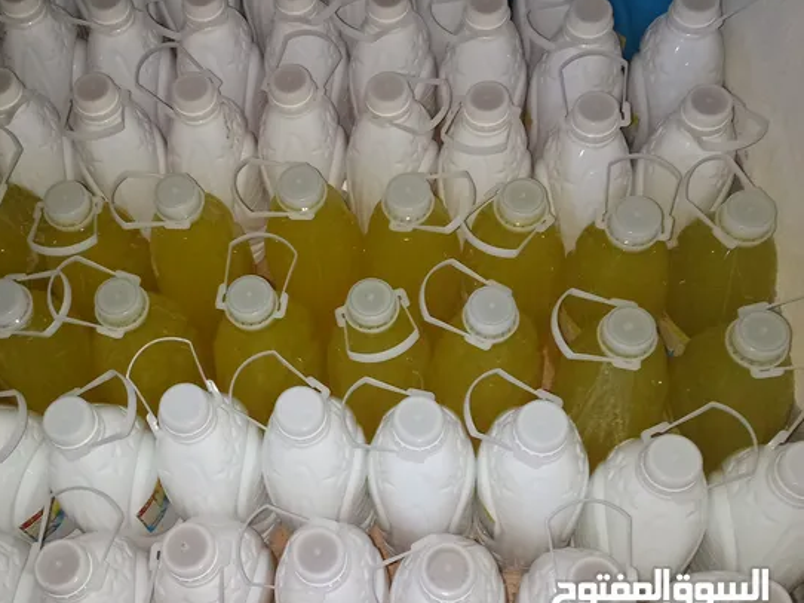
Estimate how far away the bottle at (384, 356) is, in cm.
89.3
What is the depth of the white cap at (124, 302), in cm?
78.2
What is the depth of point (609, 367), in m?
0.803
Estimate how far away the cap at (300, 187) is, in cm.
83.2
